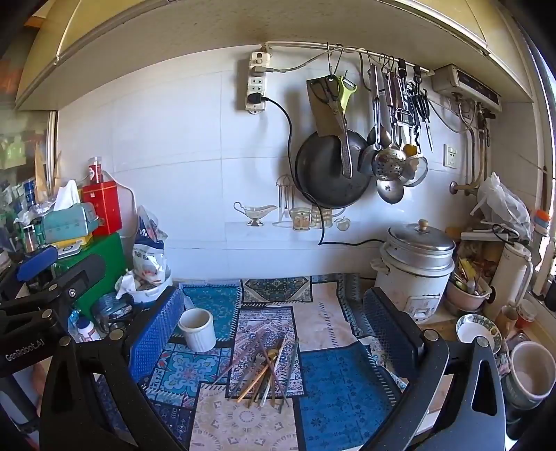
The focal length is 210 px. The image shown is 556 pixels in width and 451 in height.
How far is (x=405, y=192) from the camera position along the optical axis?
2.076 feet

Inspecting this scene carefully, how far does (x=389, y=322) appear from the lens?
0.268ft

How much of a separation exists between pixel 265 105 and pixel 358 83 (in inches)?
12.09

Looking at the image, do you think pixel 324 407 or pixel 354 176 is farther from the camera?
pixel 354 176

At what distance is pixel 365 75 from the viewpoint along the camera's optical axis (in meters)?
0.50

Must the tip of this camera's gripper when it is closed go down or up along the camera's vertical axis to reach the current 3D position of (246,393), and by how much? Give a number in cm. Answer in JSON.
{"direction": "down", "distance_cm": 31.8}

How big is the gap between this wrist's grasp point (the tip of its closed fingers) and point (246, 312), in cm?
57.4

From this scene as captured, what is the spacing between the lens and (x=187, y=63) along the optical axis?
50.6 centimetres

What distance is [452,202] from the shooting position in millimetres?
633

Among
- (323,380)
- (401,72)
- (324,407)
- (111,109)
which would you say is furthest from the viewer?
(111,109)

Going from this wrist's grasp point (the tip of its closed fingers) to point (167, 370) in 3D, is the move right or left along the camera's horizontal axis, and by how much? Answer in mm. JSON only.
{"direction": "left", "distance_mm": 260}

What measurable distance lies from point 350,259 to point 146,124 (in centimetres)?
85.1

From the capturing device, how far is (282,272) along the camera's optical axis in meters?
0.73

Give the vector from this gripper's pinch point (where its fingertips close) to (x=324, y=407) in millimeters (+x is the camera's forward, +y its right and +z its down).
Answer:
(194, 110, 337)

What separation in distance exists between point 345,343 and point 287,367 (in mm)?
176

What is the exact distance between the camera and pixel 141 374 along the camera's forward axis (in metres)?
0.06

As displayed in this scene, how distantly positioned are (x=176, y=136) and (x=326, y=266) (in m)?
0.67

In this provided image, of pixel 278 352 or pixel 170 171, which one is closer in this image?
pixel 278 352

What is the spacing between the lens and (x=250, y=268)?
72.8 centimetres

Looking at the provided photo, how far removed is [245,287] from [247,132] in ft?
1.68

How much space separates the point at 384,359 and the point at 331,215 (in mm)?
461

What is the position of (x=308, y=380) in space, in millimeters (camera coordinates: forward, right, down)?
(399, 85, 349)

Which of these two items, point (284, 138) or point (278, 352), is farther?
point (284, 138)

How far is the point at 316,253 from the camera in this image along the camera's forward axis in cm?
70.6

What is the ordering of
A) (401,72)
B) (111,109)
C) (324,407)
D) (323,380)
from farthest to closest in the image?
(111,109), (401,72), (323,380), (324,407)

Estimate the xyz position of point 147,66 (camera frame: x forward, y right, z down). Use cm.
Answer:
(49.7, -44.1, -57.8)

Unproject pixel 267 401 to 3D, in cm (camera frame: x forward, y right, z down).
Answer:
(34.6, -0.9, 36.7)
